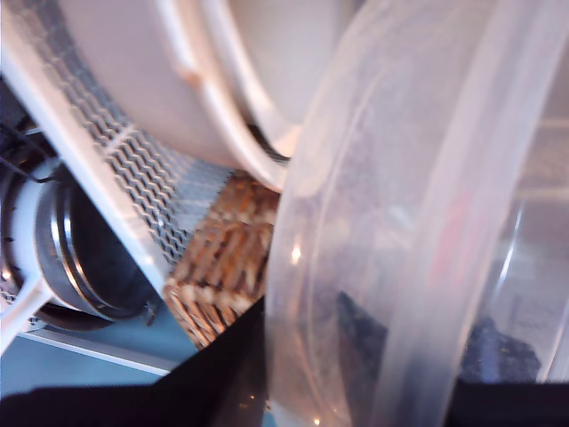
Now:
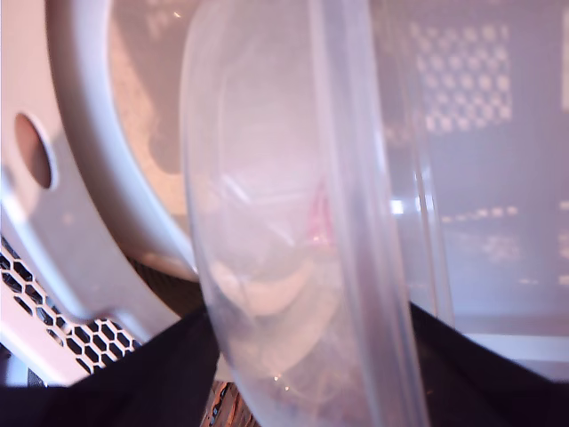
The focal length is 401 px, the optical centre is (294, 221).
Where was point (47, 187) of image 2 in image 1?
out of view
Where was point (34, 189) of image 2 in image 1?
out of view
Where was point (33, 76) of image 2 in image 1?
out of view
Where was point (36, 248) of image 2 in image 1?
[175, 14]
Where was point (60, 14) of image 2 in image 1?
out of view
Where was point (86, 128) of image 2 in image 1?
out of view
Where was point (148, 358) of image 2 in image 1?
on the gripper
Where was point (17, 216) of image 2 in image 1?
out of view
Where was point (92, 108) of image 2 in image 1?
out of view
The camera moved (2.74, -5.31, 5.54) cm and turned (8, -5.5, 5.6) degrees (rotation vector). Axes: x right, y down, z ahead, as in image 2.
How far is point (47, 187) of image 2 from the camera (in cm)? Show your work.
Same point in image 1: out of view, so can't triangulate
Estimated depth ≈ 10.0 cm
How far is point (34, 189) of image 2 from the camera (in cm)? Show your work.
Same point in image 1: out of view, so can't triangulate
Estimated depth ≈ 9.6 cm
